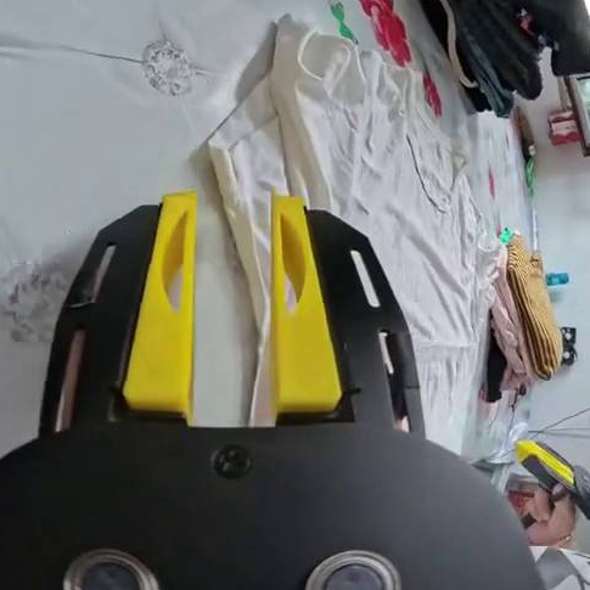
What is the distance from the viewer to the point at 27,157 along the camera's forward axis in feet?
0.313

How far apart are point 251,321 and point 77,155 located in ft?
0.404

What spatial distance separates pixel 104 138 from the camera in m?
0.118

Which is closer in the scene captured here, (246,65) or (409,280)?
(246,65)

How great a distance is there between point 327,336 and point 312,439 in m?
0.027

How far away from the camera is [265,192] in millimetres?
192

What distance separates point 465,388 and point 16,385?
612 millimetres

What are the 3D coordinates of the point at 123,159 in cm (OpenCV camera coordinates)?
(-7.4, -5.5, 12.6)

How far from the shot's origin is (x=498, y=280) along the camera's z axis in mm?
705

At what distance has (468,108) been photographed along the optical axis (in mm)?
626

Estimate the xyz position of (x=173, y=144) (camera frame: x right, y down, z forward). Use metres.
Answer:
(-0.057, -0.070, 0.144)

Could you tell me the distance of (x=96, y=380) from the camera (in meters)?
0.065

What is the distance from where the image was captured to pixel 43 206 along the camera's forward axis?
4.07 inches

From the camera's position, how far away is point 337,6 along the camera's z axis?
0.806 ft

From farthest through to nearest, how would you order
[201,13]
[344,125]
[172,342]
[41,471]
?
[344,125] → [201,13] → [172,342] → [41,471]

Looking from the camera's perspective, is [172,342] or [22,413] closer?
[172,342]

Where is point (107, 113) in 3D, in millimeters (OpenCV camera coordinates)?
(-80, -75, 117)

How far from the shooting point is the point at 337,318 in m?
0.086

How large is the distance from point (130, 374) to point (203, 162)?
0.407 ft

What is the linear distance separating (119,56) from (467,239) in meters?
0.529

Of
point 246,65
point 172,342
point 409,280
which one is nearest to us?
point 172,342

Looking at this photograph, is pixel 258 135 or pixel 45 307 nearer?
pixel 45 307

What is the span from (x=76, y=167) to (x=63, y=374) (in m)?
0.090
